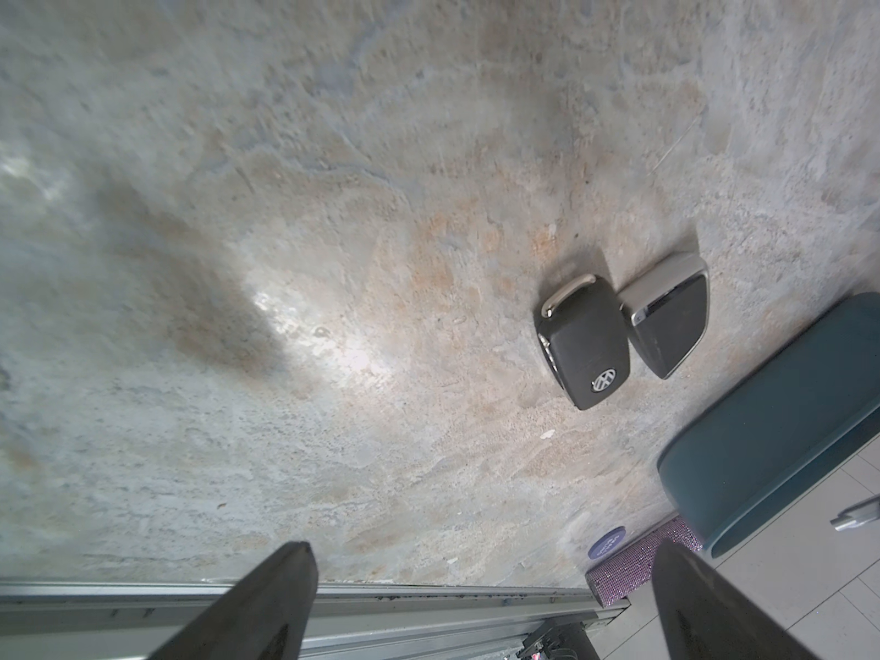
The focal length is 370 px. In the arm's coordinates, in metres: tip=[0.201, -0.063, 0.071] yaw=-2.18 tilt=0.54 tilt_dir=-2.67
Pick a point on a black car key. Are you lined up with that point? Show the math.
Black car key: at (583, 340)
Where the gripper would land: (408, 391)
Gap right in the picture ≈ 0.065 m
Gap up in the picture ≈ 0.010 m
Picture right, in the arm's axes = (cos(yaw), sin(yaw)) = (cos(-2.18), sin(-2.18)) = (-0.572, -0.820)
Picture up, in the arm's axes = (-sin(yaw), cos(yaw)) = (0.820, -0.572)
Move = gap right × picture right + gap up × picture up = 0.065 × (-0.572, -0.820) + 0.010 × (0.820, -0.572) = (-0.029, -0.059) m
Goal = tip + move = (0.201, -0.063) + (-0.029, -0.059) = (0.172, -0.122) m
Distance to move = √((-0.029)² + (-0.059)²) = 0.066 m
Lined up (within 0.02 m)? 0.066 ≥ 0.02, so no
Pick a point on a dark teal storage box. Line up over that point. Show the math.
Dark teal storage box: at (839, 383)
Where the gripper would land: (408, 391)
Gap right in the picture ≈ 0.281 m
Gap up in the picture ≈ -0.087 m (measured in the arm's xy plane; from this camera angle, the point appears above the landing spot)
Picture right, in the arm's axes = (cos(yaw), sin(yaw)) = (cos(-2.18), sin(-2.18)) = (-0.572, -0.820)
Picture up, in the arm's axes = (-sin(yaw), cos(yaw)) = (0.820, -0.572)
Move = gap right × picture right + gap up × picture up = 0.281 × (-0.572, -0.820) + (-0.087) × (0.820, -0.572) = (-0.232, -0.181) m
Goal = tip + move = (0.201, -0.063) + (-0.232, -0.181) = (-0.031, -0.244) m
Distance to move = √((-0.232)² + (-0.181)²) = 0.294 m
Lined up before the move (within 0.02 m)? 0.294 ≥ 0.02, so no
